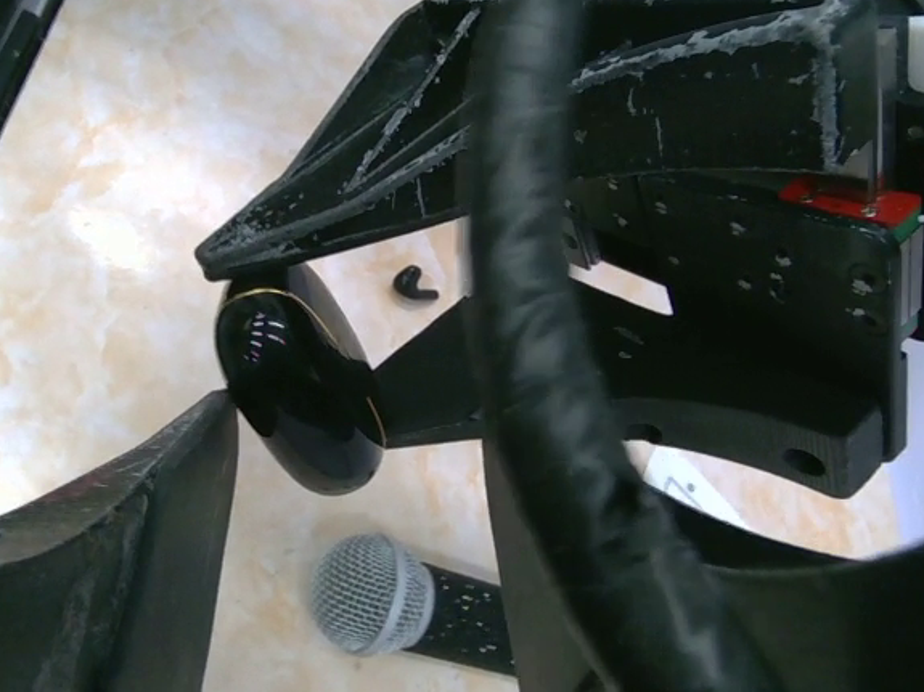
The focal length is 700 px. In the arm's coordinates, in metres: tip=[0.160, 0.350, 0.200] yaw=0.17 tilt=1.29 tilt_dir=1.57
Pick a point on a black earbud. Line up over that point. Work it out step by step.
Black earbud: pixel (410, 289)
Going straight down, the gripper lands at: (358, 408)
Offset right in the image ≈ 0.127 m
Offset up in the image ≈ 0.120 m
Image right, in the arm's axes = (cos(yaw), sin(yaw)) = (cos(0.17), sin(0.17)) = (0.986, 0.169)
Image up, in the arm's axes = (-sin(yaw), cos(yaw)) = (-0.169, 0.986)
Move = offset right × image right + offset up × image up = 0.127 × (0.986, 0.169) + 0.120 × (-0.169, 0.986) = (0.105, 0.140) m
Goal = tip + move = (0.160, 0.350) + (0.105, 0.140) = (0.265, 0.490) m
Distance to move = √(0.105² + 0.140²) = 0.175 m
Lined up before the move (within 0.02 m)? 0.175 ≥ 0.02, so no
